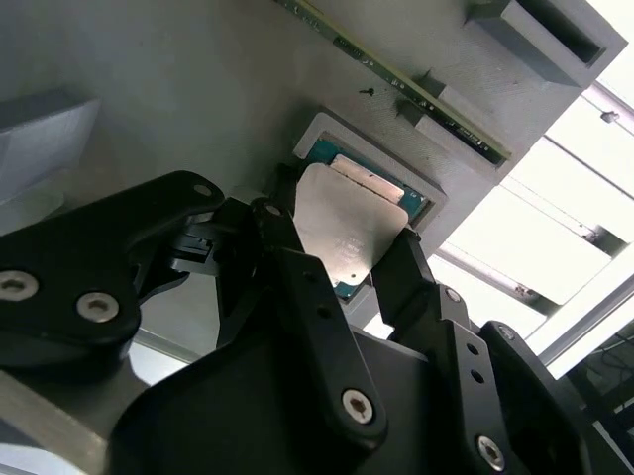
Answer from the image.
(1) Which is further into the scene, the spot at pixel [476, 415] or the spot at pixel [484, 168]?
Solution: It's the spot at pixel [484, 168].
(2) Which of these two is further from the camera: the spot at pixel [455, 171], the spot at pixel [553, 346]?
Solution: I'd go with the spot at pixel [553, 346].
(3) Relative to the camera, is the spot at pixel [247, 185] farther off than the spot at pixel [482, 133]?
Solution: yes
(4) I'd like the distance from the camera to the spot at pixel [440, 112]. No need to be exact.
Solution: Roughly 0.12 meters from the viewpoint.
